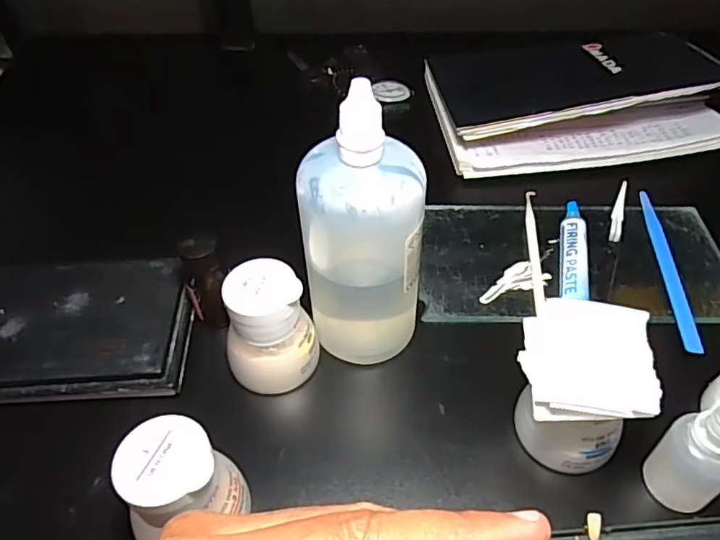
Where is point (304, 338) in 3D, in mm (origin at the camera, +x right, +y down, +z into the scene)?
(-29, 37, 306)

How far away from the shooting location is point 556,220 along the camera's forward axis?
388mm

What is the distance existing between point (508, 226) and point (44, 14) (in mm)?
494

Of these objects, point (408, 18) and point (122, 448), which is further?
point (408, 18)

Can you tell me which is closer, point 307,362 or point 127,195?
point 307,362

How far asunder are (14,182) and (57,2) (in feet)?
0.599

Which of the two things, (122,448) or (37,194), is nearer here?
(122,448)

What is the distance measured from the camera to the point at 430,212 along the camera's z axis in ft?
1.336

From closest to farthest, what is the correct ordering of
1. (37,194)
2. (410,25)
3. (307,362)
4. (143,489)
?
(143,489) < (307,362) < (37,194) < (410,25)

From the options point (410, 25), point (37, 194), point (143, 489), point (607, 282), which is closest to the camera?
point (143, 489)

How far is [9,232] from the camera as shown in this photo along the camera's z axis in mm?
525

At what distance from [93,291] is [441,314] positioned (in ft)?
0.673

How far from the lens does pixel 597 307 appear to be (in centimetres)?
26.7

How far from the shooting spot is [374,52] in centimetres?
54.3

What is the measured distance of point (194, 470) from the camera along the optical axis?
0.223 m

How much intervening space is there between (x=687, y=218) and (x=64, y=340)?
0.405 meters

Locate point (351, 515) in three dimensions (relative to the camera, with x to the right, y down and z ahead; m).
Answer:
(-0.002, 0.060, 0.140)

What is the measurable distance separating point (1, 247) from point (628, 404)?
0.521 m

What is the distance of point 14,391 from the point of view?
302 mm

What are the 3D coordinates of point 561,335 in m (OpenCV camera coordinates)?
(0.092, 0.030, 0.257)

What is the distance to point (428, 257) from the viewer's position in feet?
1.229

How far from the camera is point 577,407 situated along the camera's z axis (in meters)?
0.232

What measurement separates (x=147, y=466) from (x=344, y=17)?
51.6 cm
